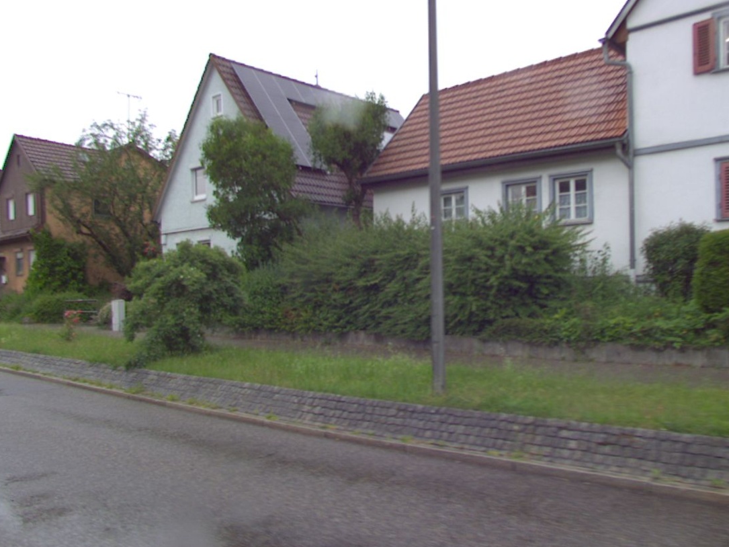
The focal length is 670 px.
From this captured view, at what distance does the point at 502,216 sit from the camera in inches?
490

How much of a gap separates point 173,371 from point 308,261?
17.3ft

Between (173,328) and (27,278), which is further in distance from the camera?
(27,278)

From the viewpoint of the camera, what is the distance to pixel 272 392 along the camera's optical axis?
27.8 feet

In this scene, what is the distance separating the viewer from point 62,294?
3247cm

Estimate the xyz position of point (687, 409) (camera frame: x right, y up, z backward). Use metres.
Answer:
(2.91, -1.19, -5.82)

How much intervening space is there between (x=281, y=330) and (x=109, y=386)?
5051mm

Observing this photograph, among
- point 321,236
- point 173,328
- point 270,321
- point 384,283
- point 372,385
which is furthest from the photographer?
point 321,236

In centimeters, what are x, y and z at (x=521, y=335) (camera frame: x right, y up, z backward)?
(262, -100, -1096)

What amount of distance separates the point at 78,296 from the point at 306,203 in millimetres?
17043

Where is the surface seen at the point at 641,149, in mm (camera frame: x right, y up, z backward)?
(5372, 2334, -12714)

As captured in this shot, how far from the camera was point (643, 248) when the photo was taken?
500 inches

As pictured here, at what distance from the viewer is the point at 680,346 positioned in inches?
354

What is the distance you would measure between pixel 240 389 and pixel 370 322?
4.97m

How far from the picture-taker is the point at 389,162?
17.7m

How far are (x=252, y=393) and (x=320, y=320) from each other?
19.8 feet

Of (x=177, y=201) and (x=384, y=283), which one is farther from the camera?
(x=177, y=201)

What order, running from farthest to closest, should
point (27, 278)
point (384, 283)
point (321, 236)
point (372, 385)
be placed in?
1. point (27, 278)
2. point (321, 236)
3. point (384, 283)
4. point (372, 385)

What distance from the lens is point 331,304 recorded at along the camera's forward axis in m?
14.4

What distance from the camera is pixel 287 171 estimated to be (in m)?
17.6

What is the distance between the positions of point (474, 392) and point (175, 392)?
15.1ft

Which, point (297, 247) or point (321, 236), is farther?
point (297, 247)

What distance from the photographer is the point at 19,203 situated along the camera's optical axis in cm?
3388
